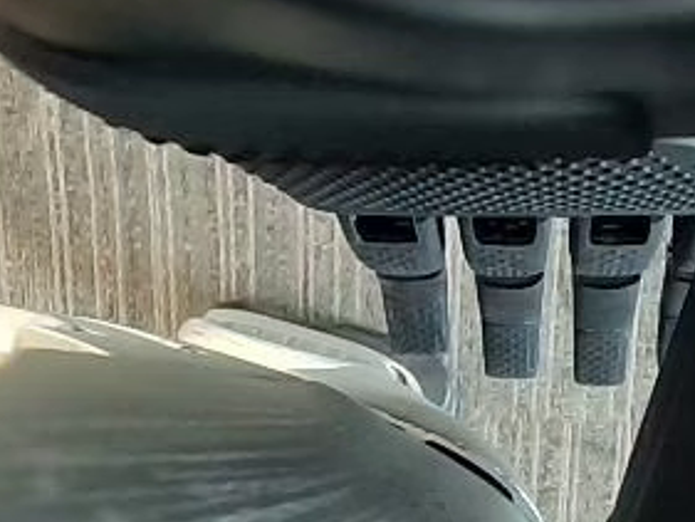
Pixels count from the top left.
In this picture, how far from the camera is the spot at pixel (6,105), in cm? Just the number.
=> 66.2
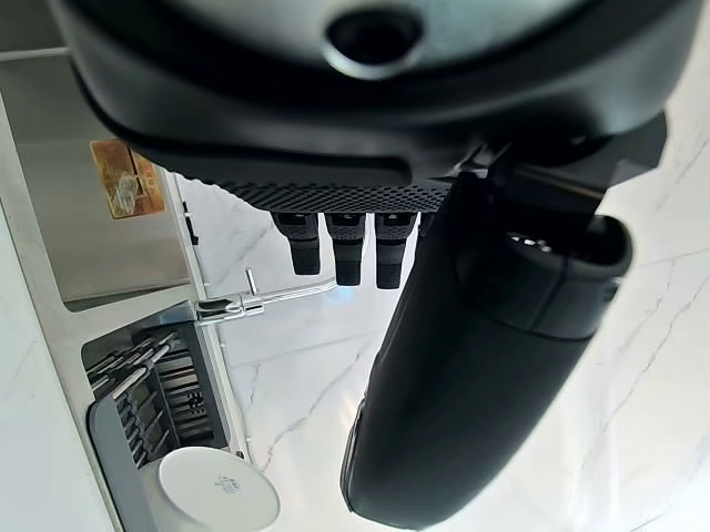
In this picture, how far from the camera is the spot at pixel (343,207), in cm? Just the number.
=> 10.4
